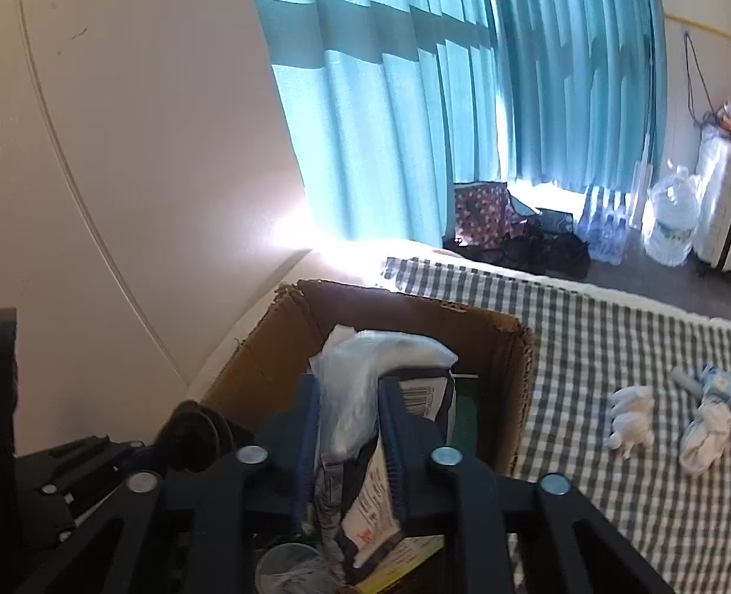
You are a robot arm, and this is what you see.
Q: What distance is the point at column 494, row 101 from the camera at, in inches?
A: It's about 62.4 in away.
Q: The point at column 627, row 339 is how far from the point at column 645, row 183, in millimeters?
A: Roughly 1627 mm in a straight line.
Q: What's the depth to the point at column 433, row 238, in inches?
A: About 47.4 in.
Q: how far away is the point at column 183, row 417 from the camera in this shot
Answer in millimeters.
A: The camera is 163 mm from the point at column 183, row 417.
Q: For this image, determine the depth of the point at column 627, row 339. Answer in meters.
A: 0.370 m from the camera.
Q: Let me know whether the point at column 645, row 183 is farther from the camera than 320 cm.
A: No.
